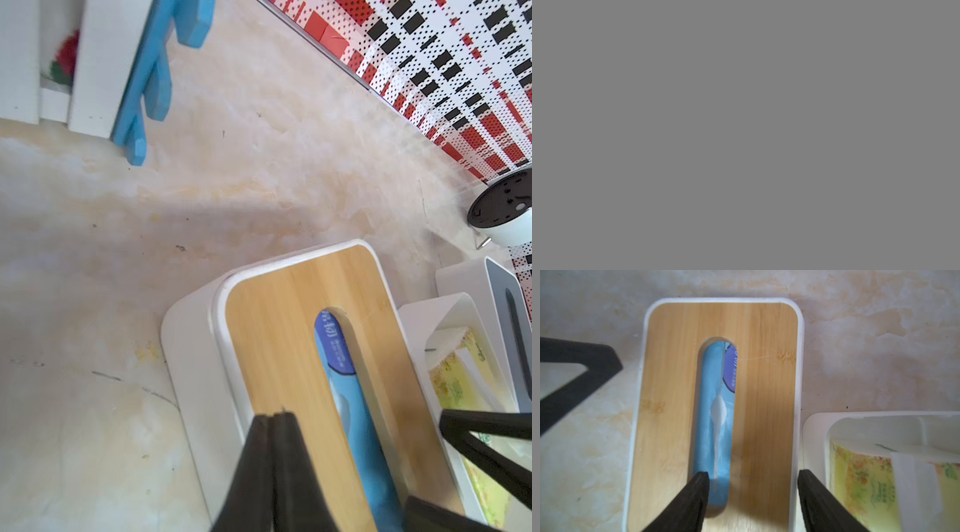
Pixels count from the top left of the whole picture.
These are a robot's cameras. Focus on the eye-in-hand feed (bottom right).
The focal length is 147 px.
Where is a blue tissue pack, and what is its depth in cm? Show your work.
Position in the image: (705, 417)
Opposite edges: (696, 424), (733, 427)
Size in the image = √((733 − 696)² + (427 − 424)²) = 37 px
Physical size ≈ 2.9 cm
Depth = focal length × physical size ÷ size in the image = 147 × 2.9 ÷ 37 = 11.5 cm
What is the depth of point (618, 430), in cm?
18.0
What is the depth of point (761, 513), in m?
0.098
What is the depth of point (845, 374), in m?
0.161
